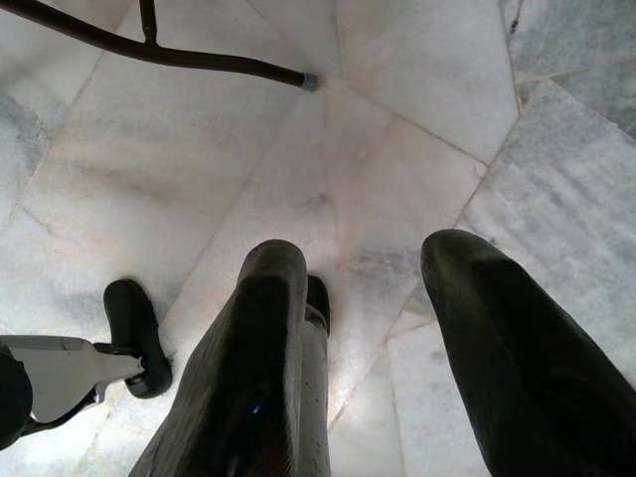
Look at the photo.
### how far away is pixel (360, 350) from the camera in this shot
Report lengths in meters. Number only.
0.627

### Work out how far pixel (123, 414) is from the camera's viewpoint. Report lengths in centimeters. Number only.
65.2

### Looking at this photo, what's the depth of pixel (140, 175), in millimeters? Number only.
651

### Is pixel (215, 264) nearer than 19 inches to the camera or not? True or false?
False.

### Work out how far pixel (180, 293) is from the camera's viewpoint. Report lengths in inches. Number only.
25.4

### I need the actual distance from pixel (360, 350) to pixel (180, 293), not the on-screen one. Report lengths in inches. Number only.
11.9

